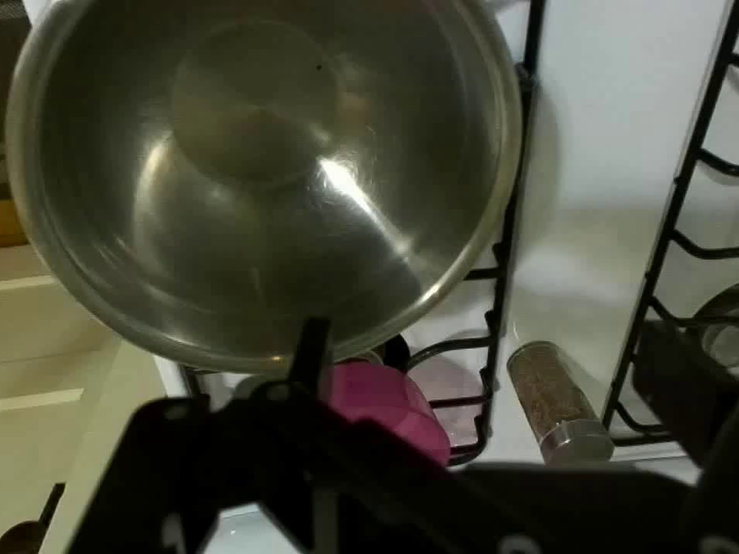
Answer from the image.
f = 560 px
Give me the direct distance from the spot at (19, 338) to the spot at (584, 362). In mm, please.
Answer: 1378 mm
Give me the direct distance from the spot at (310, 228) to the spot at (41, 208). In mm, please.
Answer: 125 mm
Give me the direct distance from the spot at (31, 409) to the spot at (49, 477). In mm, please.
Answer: 212 mm
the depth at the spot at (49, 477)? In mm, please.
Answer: 1035 mm
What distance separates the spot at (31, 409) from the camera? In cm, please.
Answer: 118.4 cm
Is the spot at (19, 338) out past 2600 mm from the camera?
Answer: No
